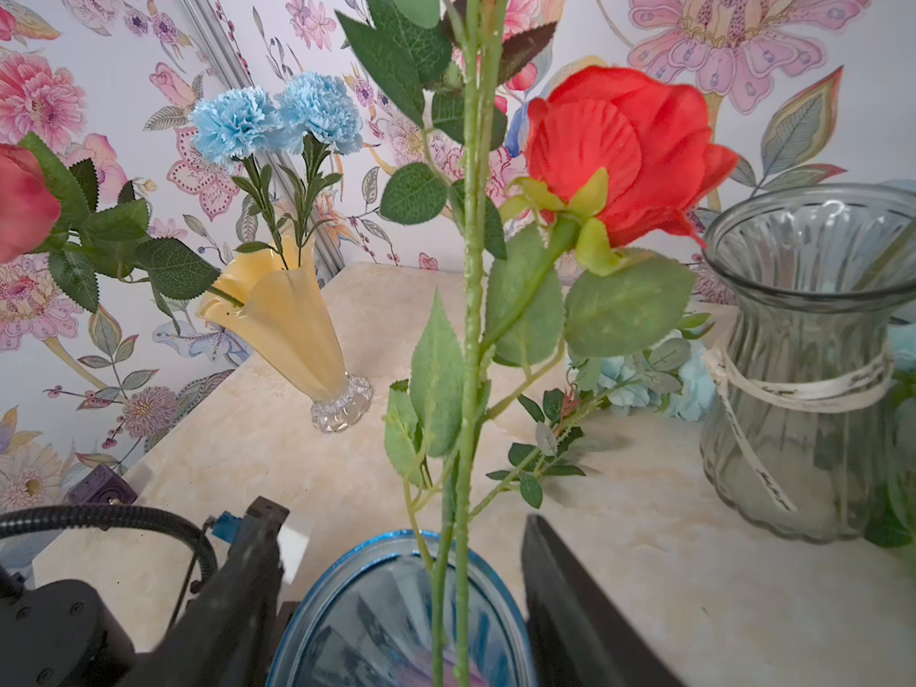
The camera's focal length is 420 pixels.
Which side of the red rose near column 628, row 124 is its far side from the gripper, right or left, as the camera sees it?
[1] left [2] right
[2] right
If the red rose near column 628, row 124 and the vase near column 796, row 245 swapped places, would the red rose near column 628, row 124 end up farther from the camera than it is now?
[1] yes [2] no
[1] yes
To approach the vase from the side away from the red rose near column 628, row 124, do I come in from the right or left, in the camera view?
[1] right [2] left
[1] right
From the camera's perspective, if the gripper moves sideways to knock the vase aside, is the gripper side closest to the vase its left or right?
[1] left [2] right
[2] right
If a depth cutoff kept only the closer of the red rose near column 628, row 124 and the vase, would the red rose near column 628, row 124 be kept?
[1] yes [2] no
[1] yes
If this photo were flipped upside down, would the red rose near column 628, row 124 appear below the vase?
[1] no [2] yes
[2] yes
